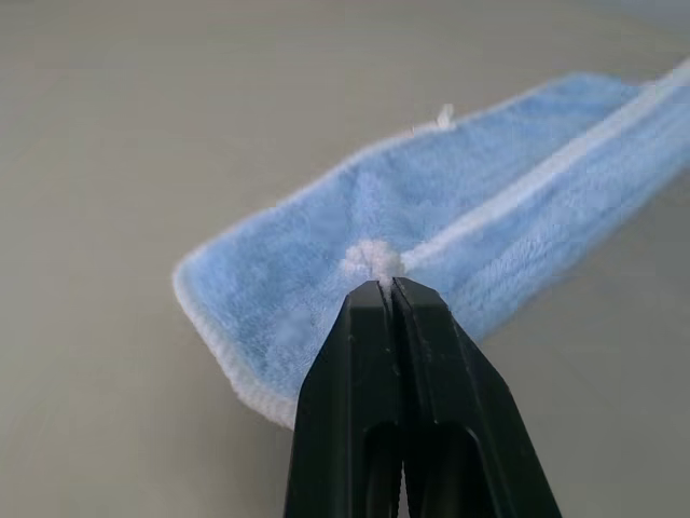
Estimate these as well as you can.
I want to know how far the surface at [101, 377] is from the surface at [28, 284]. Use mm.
Around 72 mm, point to point.
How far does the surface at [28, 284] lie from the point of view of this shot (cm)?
It's about 19.3 cm away.
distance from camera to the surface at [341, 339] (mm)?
I'd say 71 mm.
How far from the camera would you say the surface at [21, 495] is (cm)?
Depth: 13.1 cm.
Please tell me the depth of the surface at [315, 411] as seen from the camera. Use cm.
Approximately 6.1 cm.
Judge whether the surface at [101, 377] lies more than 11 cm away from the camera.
Yes.
